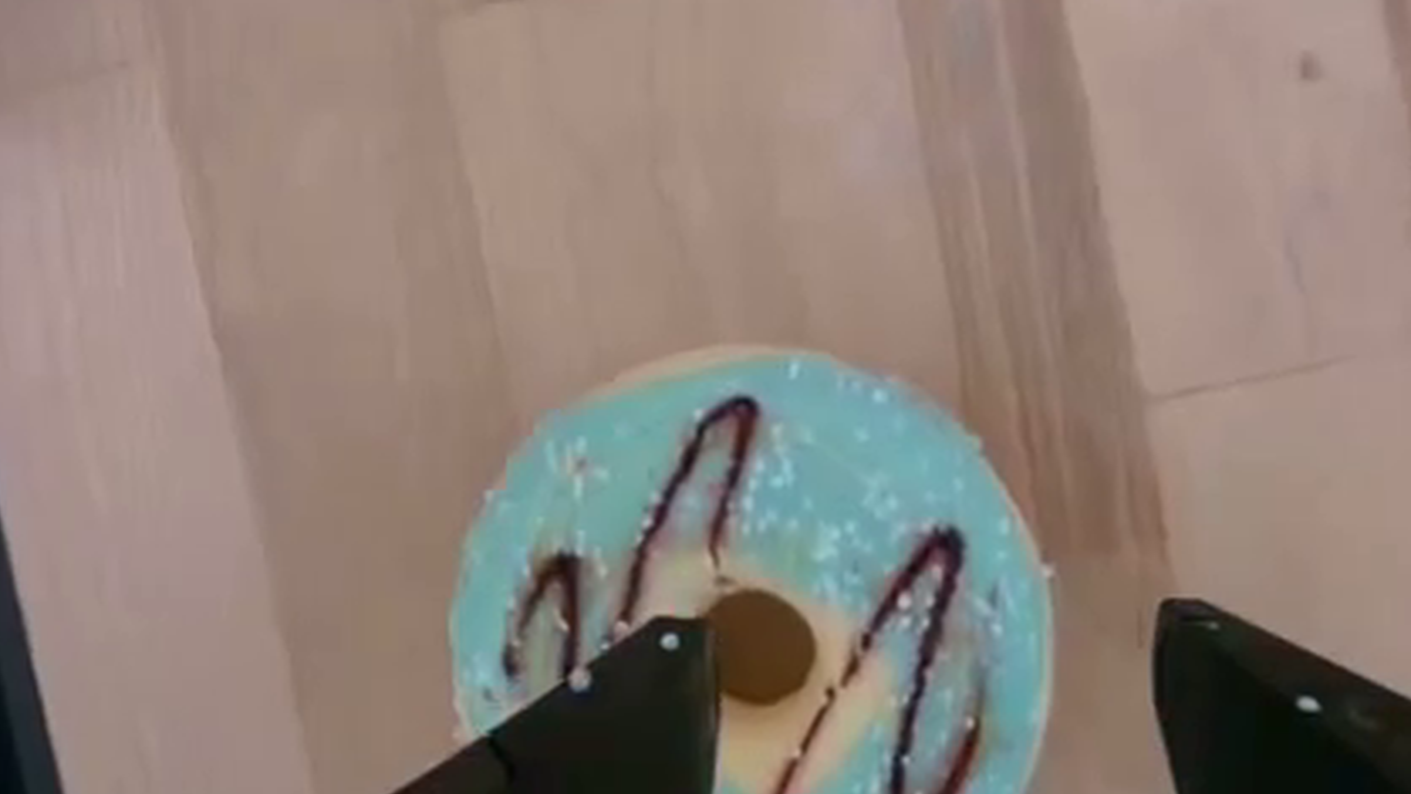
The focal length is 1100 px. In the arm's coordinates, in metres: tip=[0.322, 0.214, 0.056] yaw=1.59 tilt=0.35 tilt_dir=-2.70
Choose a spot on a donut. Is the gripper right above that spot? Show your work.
Donut: at (751, 494)
Where the gripper would land: (954, 593)
Offset right in the picture ≈ -0.026 m
Offset up in the picture ≈ 0.012 m
Picture right, in the arm's axes = (cos(yaw), sin(yaw)) = (cos(1.59), sin(1.59)) = (-0.019, 1.000)
Picture up, in the arm's axes = (-sin(yaw), cos(yaw)) = (-1.000, -0.019)
Move = offset right × picture right + offset up × picture up = -0.026 × (-0.019, 1.000) + 0.012 × (-1.000, -0.019) = (-0.012, -0.026) m
New position = tip + move = (0.322, 0.214) + (-0.012, -0.026) = (0.310, 0.188) m
Distance to move = √((-0.012)² + (-0.026)²) = 0.029 m
Lined up (within 0.02 m)? 0.029 ≥ 0.02, so no
